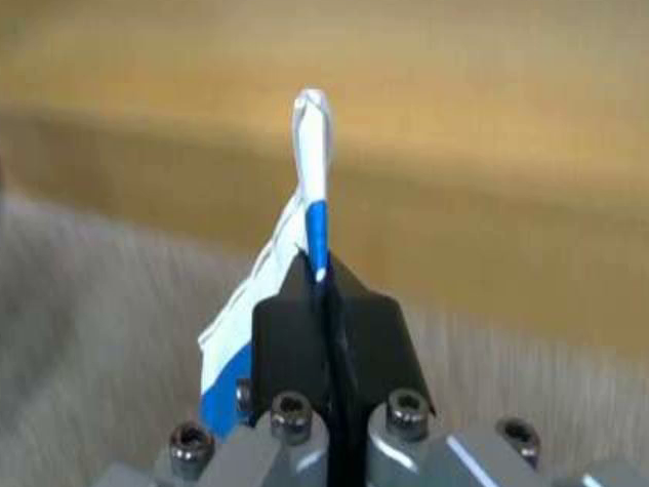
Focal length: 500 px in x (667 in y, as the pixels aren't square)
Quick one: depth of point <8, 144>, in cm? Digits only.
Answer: 47.3
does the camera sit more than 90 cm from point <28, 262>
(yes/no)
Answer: no
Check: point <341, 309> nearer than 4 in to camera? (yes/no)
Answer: no
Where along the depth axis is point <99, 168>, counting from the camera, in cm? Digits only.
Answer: 44.4
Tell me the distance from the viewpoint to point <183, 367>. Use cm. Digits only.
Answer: 40.1
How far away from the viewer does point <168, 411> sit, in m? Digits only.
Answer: 0.382
